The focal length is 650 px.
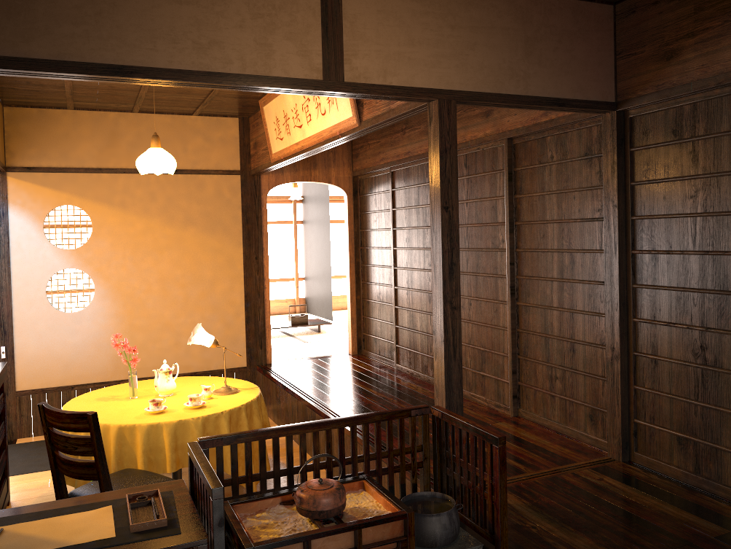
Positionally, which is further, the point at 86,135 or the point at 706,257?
the point at 86,135

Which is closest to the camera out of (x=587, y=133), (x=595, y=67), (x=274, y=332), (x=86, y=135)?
(x=595, y=67)

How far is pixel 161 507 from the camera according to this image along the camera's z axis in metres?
2.41

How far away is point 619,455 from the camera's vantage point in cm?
375

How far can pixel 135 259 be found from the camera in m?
6.31

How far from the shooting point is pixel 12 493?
468 cm

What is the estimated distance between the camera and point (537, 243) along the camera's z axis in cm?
443

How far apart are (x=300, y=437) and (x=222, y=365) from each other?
3.97 m

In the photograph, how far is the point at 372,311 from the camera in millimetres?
7043

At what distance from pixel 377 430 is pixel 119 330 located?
4041 mm

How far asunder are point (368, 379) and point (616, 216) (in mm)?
3048

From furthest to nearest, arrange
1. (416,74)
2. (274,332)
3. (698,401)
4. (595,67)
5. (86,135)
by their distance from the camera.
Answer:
(274,332), (86,135), (595,67), (698,401), (416,74)

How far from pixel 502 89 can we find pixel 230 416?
2569 mm

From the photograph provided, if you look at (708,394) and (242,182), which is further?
(242,182)

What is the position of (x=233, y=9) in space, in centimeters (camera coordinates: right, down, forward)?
(-57, -114, 275)

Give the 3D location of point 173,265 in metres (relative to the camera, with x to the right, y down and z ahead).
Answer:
(-1.92, -0.09, 6.46)

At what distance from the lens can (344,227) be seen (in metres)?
16.4

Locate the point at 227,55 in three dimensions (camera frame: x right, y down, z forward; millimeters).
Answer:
(-595, -941, 2750)

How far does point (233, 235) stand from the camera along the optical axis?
21.9 ft

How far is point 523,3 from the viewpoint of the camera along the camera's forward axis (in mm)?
3352

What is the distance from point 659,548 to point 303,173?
16.9 ft

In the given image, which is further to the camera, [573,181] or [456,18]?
[573,181]

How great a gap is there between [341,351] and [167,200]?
8.58 ft
